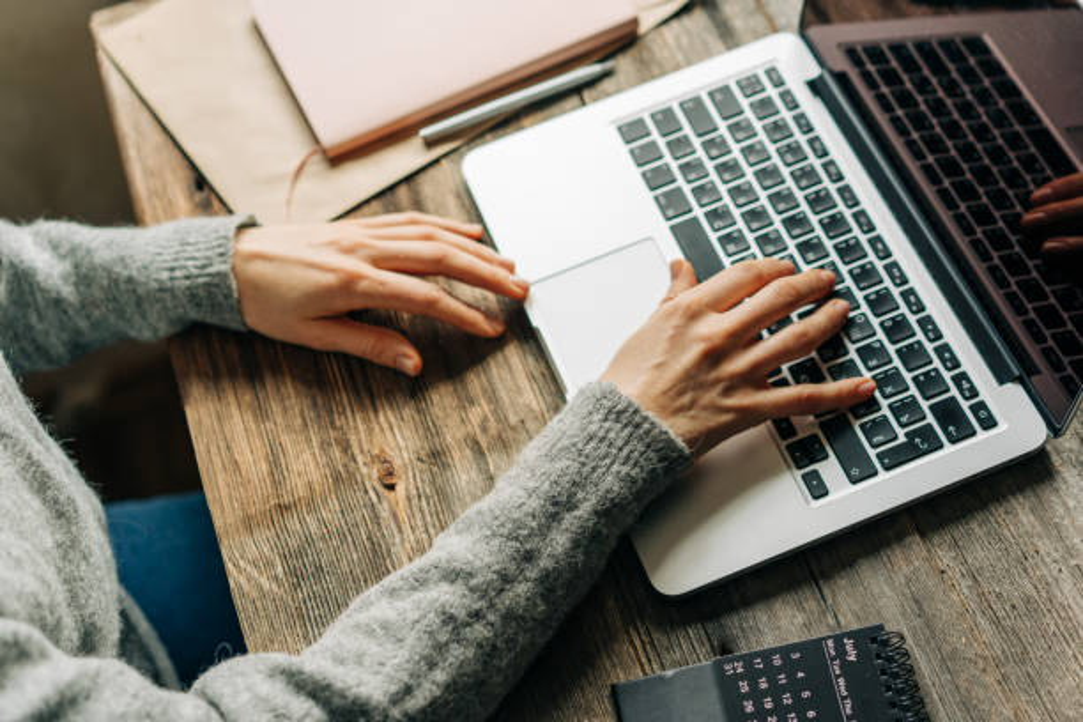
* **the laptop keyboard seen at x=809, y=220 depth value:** 64 cm
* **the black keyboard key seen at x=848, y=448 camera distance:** 59 cm
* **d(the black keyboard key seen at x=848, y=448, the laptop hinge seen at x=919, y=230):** 14 cm
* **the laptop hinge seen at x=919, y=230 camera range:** 63 cm
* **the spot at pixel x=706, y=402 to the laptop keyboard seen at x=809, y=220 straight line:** 14 cm
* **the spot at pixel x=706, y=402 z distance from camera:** 59 cm
